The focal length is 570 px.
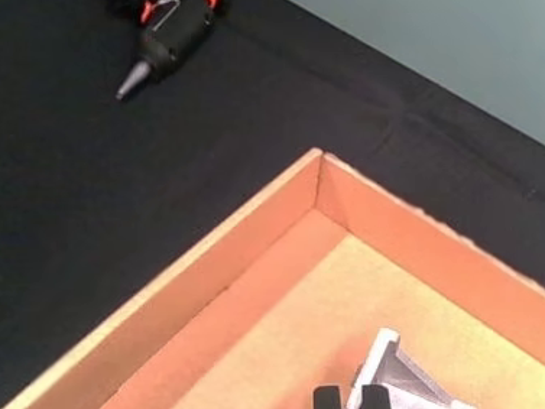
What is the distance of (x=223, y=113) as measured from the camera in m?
0.339

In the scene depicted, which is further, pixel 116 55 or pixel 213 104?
pixel 116 55

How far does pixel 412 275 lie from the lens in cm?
27.3

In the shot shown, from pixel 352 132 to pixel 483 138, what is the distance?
0.080 meters

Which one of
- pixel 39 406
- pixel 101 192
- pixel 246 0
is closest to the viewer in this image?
pixel 39 406

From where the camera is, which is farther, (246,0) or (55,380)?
(246,0)

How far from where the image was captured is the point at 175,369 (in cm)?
23.6

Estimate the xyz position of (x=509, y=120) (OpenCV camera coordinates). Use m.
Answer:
(0.283, -0.100, 0.663)

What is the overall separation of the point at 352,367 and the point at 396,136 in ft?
0.491

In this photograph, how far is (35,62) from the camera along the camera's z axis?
0.357 m

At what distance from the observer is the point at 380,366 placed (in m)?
0.170

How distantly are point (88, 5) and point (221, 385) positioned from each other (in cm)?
28.8

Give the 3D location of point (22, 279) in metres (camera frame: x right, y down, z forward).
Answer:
(-0.112, 0.034, 0.261)

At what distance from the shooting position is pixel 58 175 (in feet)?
0.990

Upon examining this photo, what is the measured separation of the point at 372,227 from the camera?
0.273 metres

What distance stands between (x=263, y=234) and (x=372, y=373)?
0.363 ft

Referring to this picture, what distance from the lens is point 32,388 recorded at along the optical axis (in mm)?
191

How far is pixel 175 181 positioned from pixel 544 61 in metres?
0.467

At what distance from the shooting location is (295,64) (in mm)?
371

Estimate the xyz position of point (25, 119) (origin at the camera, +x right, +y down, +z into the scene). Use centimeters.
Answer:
(-13.8, -4.8, 32.6)

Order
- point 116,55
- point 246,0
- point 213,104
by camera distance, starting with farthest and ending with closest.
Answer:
point 246,0 > point 116,55 > point 213,104

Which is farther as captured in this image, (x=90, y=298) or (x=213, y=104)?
(x=213, y=104)
